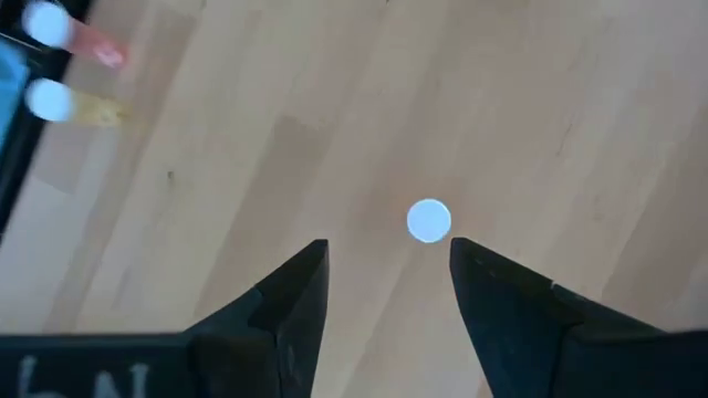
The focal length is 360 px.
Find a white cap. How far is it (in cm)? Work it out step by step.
Pixel: (428, 219)
Opposite edges: (406, 220), (450, 220)
Apparent span = 450 - 406 = 44 px
True span ≈ 2.7 cm
Distance = focal length · true span / apparent span = 360 · 2.7 / 44 = 22.1 cm
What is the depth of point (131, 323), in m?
0.30
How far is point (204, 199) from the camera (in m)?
0.29
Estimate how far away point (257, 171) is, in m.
0.29
